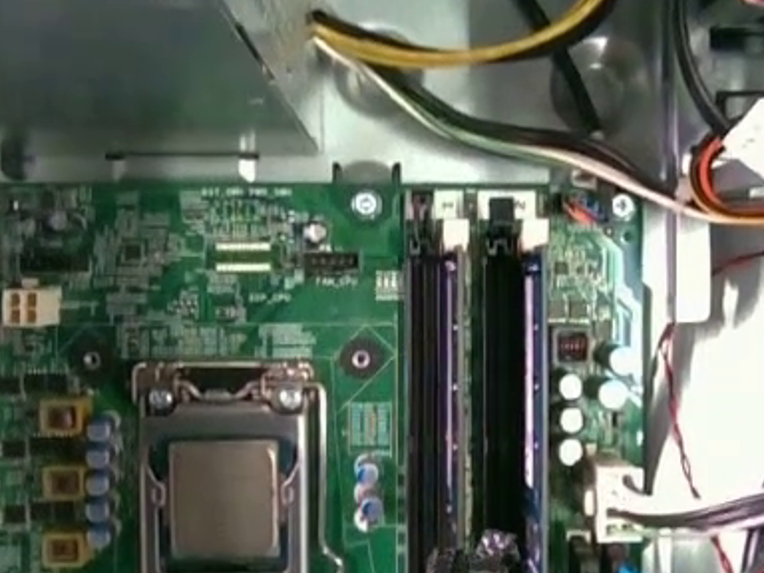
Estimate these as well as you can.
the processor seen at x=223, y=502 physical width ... 1 in
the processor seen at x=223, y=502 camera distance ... 8 in
